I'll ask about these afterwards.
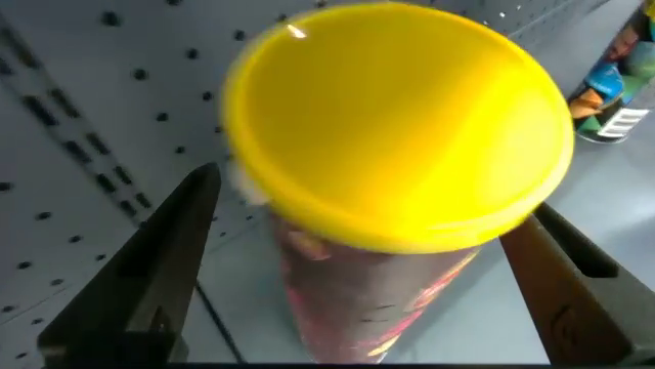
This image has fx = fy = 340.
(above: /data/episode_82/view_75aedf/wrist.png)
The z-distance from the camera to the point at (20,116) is 15 centimeters.
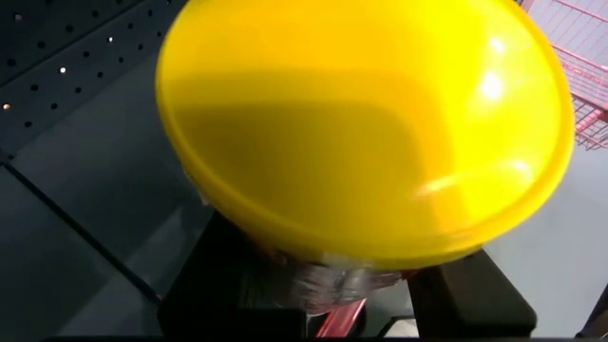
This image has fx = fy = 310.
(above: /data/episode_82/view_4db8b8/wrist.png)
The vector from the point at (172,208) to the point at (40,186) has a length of 12 centimeters.
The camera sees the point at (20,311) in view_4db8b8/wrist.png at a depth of 22 centimeters.
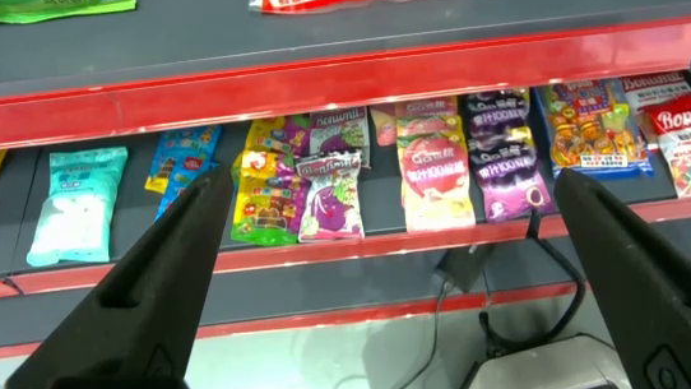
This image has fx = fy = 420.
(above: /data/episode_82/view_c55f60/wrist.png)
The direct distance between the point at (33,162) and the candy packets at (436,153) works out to 79 centimeters.
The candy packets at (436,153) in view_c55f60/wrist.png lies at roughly 68 centimeters from the camera.
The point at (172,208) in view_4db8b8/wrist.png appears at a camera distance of 26 centimeters.
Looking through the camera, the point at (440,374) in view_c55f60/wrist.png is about 103 centimeters away.
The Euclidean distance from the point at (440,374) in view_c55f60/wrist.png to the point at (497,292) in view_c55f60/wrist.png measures 25 centimeters.
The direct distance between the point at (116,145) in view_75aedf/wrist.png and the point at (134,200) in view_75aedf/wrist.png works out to 5 centimeters.
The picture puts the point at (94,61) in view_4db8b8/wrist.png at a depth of 29 centimeters.
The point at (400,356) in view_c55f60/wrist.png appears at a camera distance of 105 centimeters.
